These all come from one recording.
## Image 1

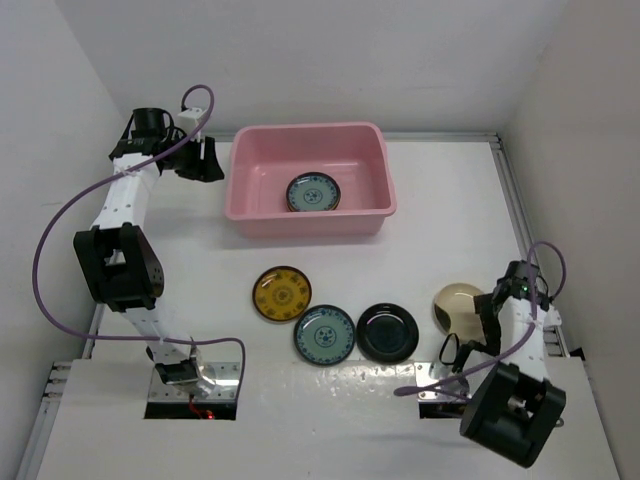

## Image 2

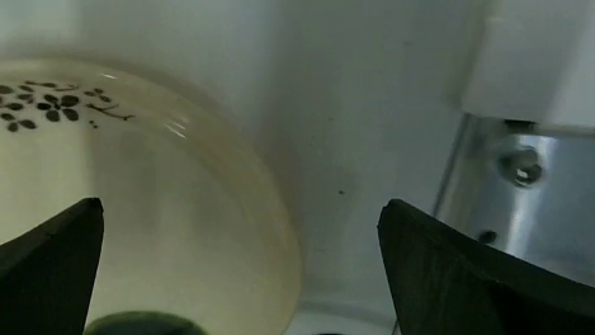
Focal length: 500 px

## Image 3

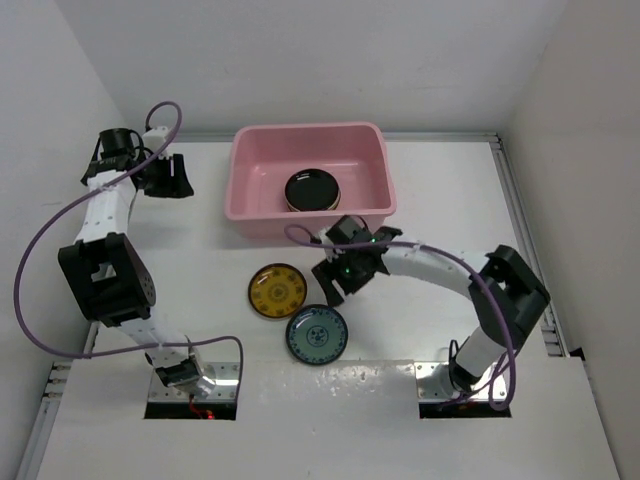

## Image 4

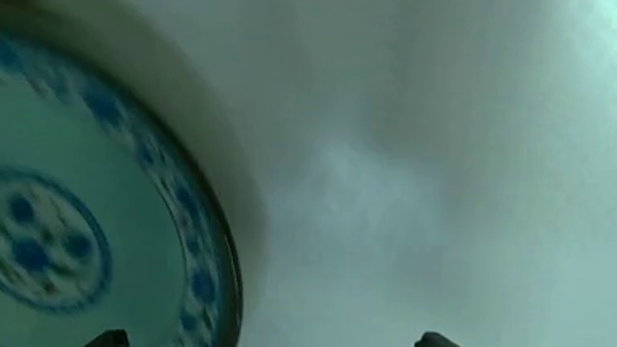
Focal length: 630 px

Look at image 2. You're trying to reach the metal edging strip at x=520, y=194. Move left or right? Right
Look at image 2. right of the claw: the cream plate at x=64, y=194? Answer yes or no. No
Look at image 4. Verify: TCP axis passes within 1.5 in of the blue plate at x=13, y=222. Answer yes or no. No
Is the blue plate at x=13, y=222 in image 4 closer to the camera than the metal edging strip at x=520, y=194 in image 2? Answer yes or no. No
